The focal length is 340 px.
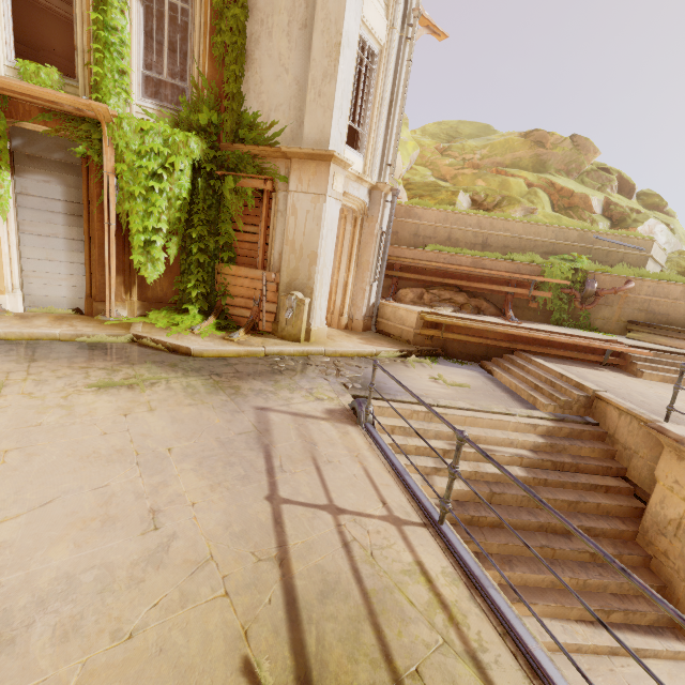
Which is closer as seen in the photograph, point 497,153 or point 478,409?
point 478,409

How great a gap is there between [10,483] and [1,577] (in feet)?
3.68

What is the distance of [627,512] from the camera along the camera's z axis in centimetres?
549

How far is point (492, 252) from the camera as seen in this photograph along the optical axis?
13070mm

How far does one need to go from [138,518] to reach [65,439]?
66.2 inches

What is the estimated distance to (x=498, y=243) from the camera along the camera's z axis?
13.0 meters

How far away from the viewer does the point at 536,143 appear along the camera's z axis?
22312mm

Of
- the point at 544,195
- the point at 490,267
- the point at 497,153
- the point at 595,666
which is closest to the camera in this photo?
the point at 595,666

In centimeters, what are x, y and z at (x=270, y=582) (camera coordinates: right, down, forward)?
(-53, 176, 251)

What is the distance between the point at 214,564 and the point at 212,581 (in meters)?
0.14

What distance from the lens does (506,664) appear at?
86.5 inches

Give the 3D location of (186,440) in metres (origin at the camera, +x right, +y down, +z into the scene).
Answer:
(-1.87, 1.18, 4.12)

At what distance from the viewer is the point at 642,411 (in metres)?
5.96

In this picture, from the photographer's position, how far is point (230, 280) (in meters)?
9.15

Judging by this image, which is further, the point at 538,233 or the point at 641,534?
the point at 538,233

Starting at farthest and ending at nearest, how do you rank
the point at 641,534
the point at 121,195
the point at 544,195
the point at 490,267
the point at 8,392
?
the point at 544,195, the point at 490,267, the point at 121,195, the point at 641,534, the point at 8,392

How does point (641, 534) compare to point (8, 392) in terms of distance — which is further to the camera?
point (641, 534)

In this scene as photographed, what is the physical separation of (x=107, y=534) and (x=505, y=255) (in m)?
14.0

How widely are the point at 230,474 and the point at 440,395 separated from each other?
183 inches

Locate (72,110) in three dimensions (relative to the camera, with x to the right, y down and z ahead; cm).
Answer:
(-554, -475, 702)

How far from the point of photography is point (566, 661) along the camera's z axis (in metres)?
4.10

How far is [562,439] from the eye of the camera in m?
6.36

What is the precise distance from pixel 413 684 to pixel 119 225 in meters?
9.67
